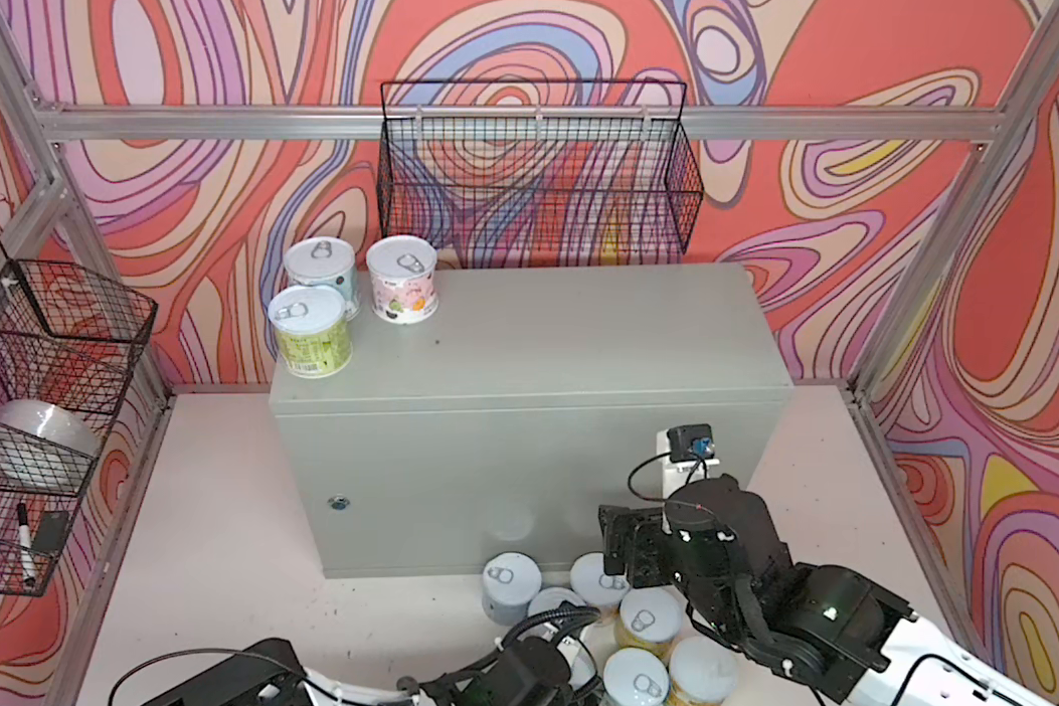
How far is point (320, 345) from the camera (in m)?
0.726
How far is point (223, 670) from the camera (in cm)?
49.6
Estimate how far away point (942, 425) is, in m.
1.082
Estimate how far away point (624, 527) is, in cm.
65.8
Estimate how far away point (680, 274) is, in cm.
89.2
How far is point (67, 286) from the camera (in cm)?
95.9
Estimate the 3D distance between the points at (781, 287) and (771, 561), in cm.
75.4
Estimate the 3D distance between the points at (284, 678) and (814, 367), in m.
1.098
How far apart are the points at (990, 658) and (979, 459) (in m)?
0.266
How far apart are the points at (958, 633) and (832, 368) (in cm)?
48.8
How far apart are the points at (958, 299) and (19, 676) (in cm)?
134.0
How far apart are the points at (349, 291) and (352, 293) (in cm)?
0.8
